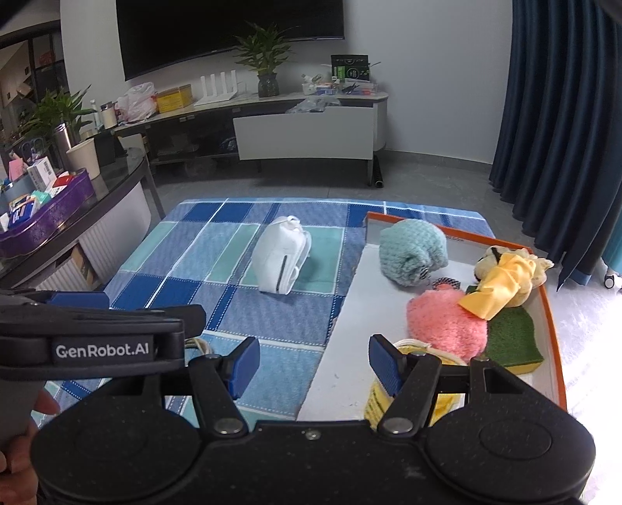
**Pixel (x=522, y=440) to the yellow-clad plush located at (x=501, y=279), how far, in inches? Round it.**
approx. 8 inches

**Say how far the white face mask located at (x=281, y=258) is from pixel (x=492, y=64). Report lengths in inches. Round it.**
approx. 64 inches

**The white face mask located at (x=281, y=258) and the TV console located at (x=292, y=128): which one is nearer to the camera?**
the white face mask

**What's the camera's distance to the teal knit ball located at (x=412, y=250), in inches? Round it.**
approx. 11 inches

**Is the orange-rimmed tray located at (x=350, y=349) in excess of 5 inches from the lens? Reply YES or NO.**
YES

